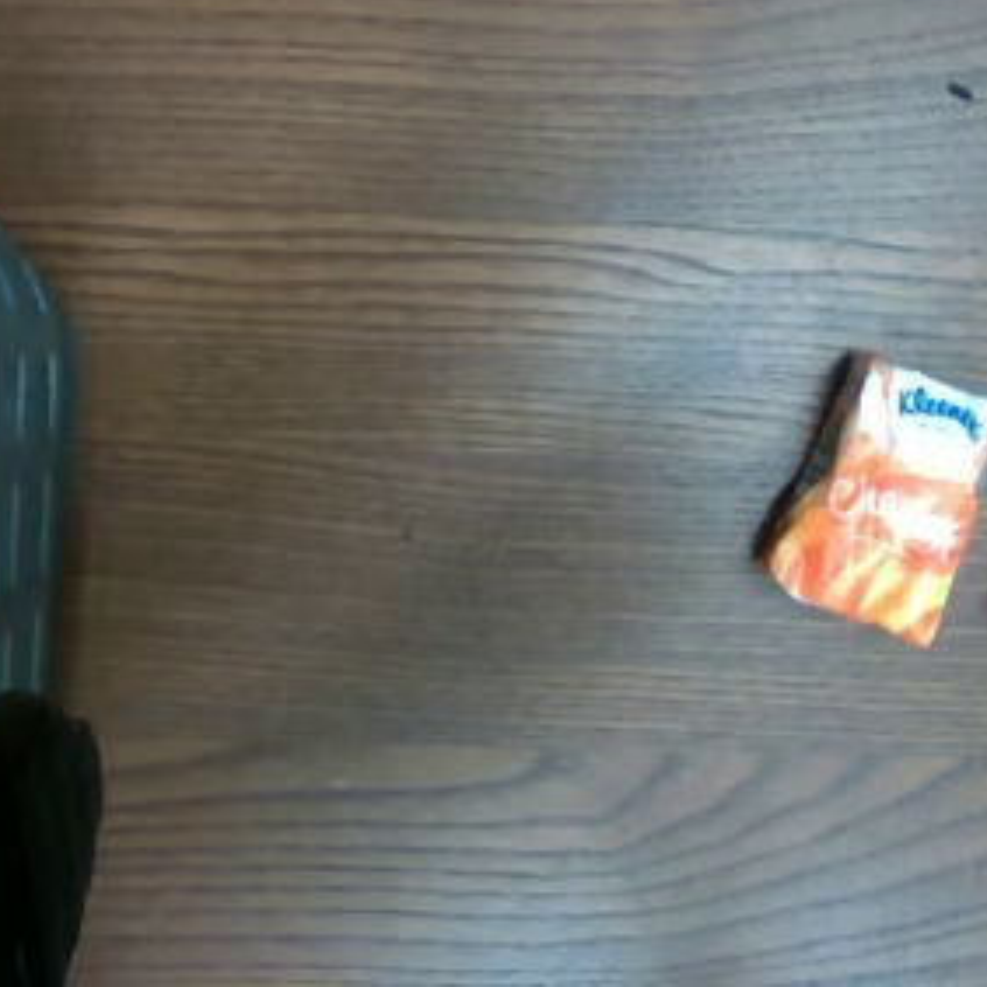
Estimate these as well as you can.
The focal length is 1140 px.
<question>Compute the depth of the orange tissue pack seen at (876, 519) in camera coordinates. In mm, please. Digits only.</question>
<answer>326</answer>
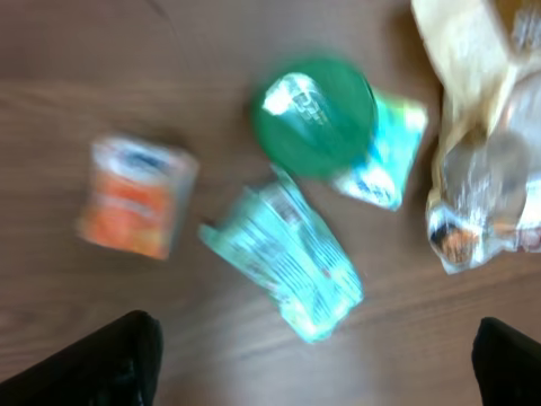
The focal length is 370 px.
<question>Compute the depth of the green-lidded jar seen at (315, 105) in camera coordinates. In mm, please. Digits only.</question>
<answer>189</answer>
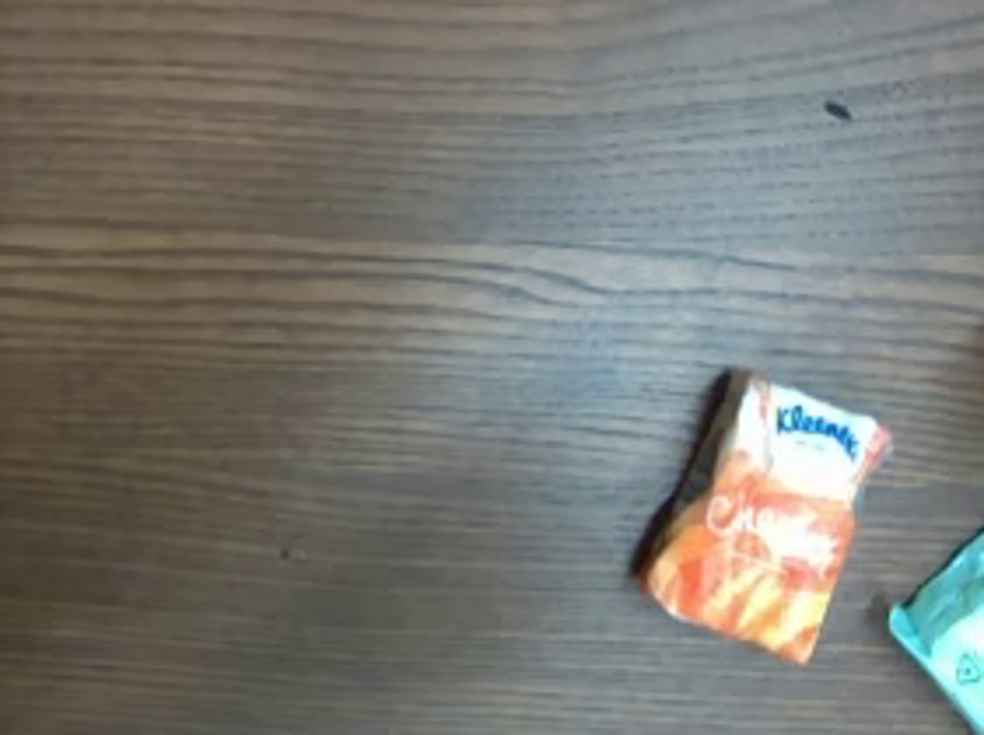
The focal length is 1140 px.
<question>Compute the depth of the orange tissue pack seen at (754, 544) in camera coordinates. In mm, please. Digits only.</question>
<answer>327</answer>
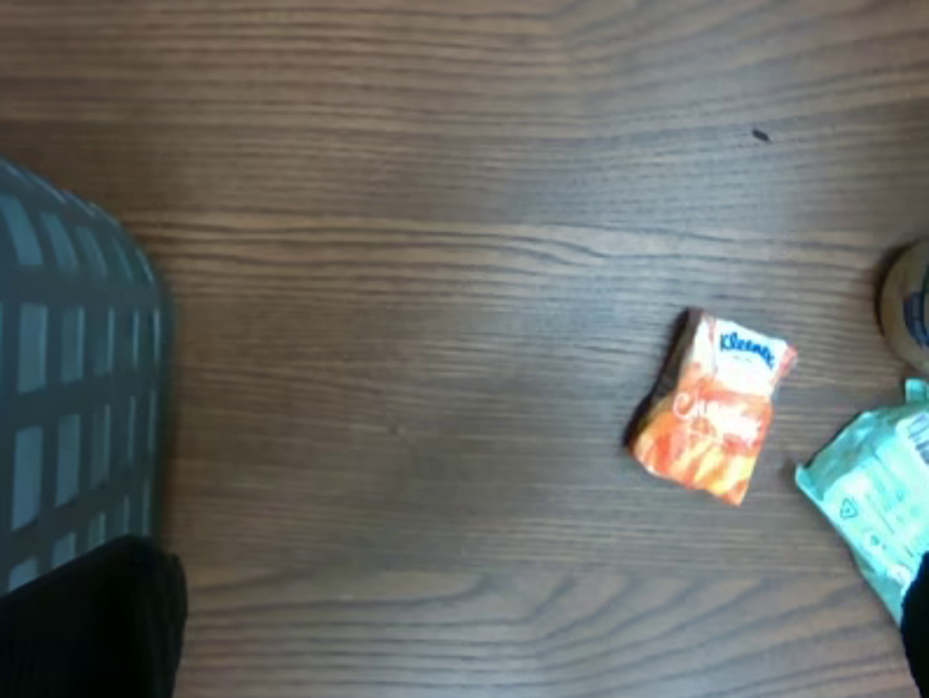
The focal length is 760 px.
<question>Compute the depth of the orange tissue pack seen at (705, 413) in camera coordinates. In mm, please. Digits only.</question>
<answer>327</answer>
